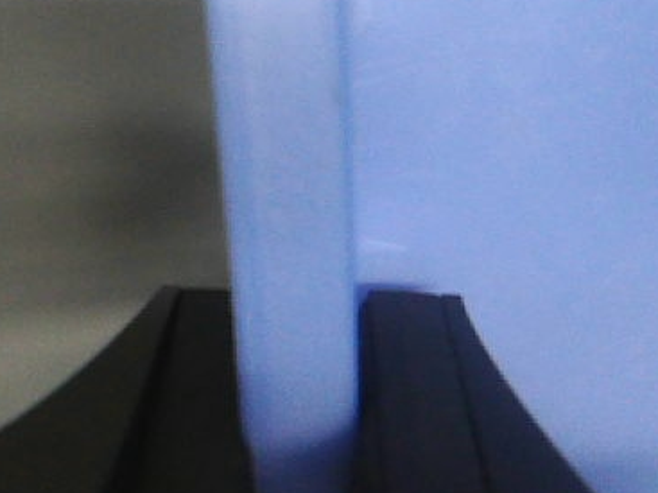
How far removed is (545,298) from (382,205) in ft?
0.111

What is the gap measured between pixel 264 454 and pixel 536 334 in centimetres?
9.1

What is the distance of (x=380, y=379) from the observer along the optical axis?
0.093 meters

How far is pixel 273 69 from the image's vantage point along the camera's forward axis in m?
0.073

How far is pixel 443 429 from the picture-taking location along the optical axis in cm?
8.7

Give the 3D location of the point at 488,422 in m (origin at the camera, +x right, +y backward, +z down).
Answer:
(0.015, -0.089, 0.017)

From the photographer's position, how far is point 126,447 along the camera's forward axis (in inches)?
3.13

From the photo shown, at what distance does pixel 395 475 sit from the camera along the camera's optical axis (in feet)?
0.262

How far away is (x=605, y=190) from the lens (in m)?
0.159

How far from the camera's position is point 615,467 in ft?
0.599

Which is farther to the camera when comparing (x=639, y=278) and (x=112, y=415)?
(x=639, y=278)

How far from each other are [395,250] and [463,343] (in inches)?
2.38

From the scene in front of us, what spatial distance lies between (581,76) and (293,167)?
90 millimetres

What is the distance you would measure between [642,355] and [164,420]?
0.364 feet

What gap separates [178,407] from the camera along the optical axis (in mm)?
91

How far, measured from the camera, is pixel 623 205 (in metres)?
0.160

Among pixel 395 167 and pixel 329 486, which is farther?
pixel 395 167

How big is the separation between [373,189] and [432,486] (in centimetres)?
8.7

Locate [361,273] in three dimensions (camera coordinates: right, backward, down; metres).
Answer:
(0.006, -0.167, 0.005)

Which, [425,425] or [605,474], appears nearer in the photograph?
[425,425]

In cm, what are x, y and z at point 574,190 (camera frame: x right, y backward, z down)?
(4.3, -15.9, -1.0)
